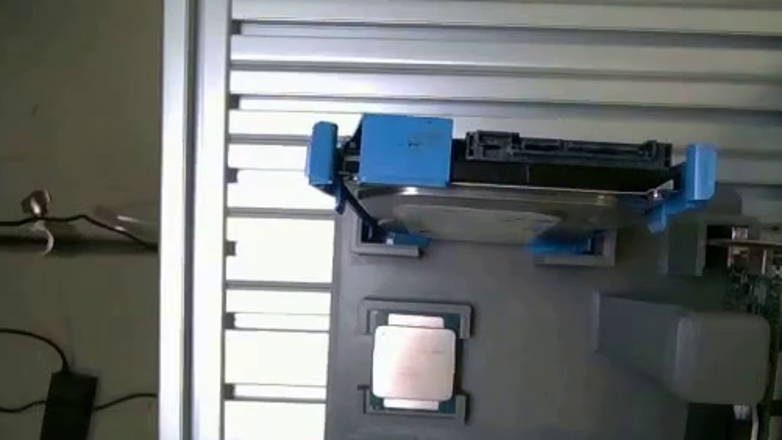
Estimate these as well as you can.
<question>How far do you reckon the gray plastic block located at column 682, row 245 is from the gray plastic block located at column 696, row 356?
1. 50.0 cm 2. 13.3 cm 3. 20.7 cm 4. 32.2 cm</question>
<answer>2</answer>
